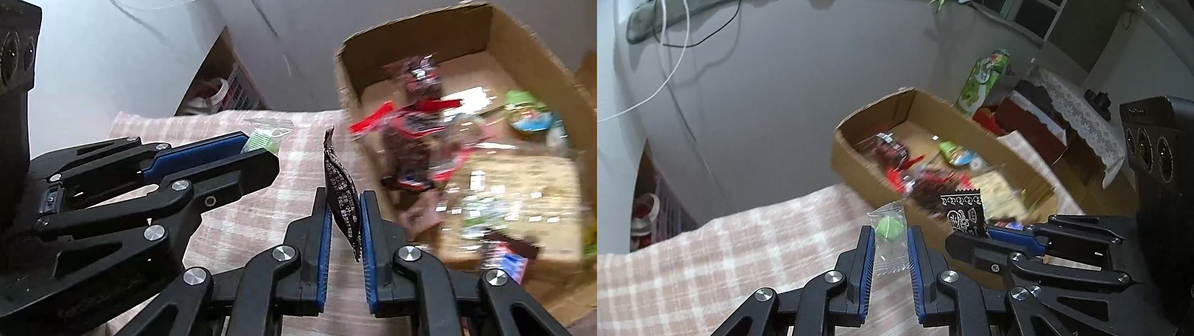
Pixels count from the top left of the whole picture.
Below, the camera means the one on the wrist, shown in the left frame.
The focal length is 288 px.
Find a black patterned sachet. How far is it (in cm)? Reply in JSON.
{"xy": [340, 188], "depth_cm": 11.5}
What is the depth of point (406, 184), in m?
0.181
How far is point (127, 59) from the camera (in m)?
0.402
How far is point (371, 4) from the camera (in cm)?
57.8
